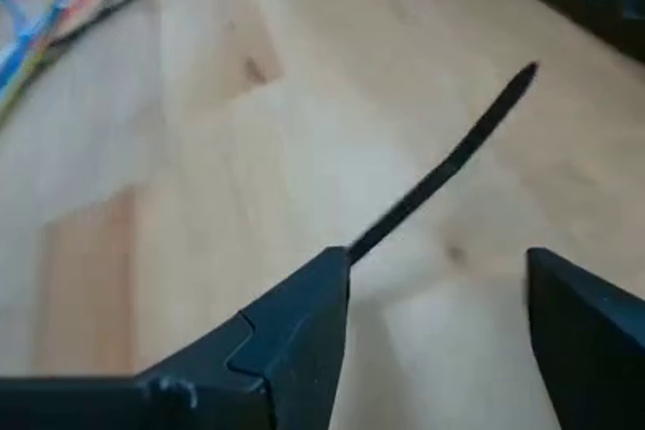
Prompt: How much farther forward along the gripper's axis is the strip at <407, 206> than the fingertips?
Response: 2.7 centimeters

